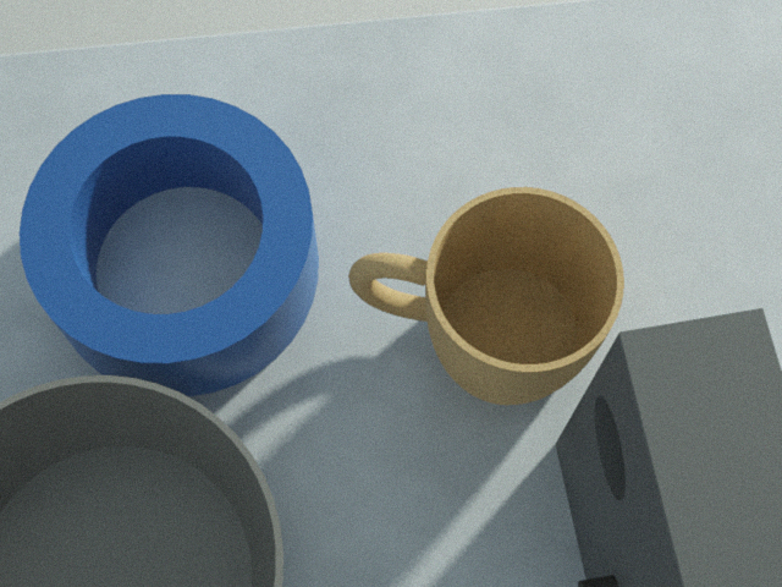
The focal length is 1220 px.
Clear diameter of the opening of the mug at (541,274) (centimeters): 6.7 cm
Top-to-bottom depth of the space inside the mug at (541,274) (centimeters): 6.5 cm
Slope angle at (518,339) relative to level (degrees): 0°
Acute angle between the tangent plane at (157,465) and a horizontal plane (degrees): 0°
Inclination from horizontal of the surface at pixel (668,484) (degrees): 0°
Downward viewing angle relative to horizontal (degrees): 70°
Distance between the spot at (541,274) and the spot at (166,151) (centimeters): 16.4 cm
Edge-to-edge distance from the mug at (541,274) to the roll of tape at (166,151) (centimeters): 1.7 cm
